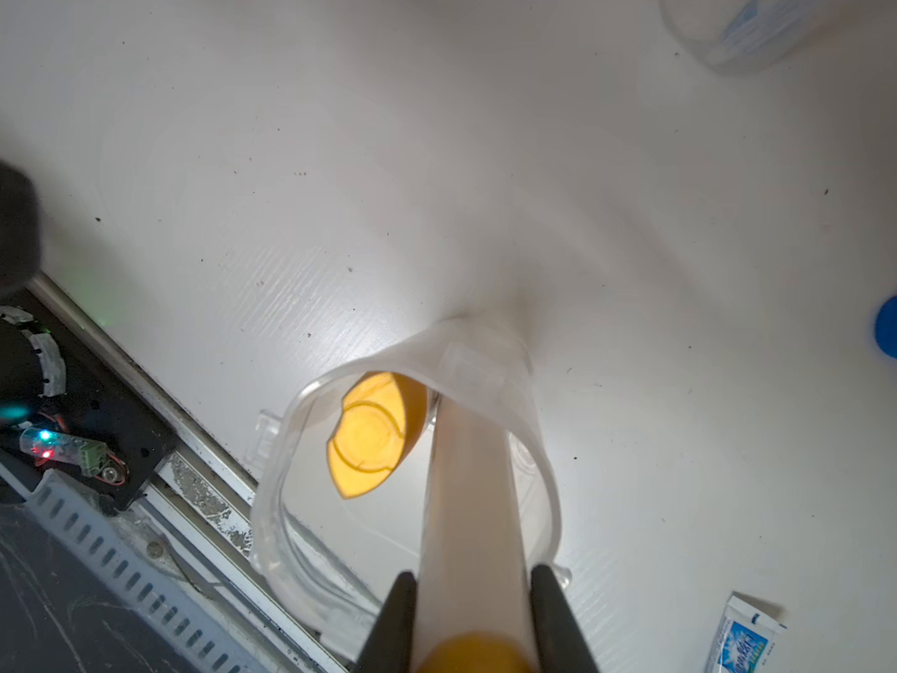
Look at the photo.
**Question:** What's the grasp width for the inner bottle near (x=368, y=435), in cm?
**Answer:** 2.4 cm

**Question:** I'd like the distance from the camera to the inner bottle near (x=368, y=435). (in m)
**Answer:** 0.129 m

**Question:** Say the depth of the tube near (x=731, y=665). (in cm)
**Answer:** 25.6 cm

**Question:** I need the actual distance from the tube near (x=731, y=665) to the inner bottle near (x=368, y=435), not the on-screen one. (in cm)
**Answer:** 27.5 cm

